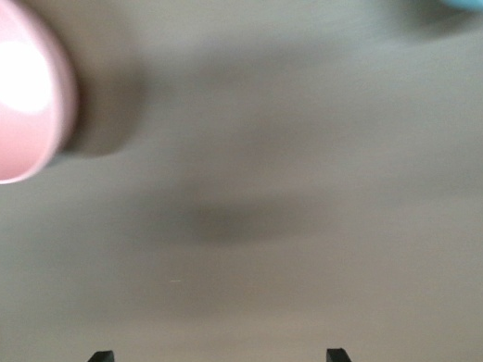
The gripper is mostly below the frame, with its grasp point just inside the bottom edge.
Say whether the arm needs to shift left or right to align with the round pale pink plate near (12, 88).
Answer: I'd say left.
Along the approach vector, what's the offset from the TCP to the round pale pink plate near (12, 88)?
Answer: Roughly 14 cm.
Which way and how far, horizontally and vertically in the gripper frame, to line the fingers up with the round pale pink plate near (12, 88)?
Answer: Move the gripper 18 cm left and 15 cm up.
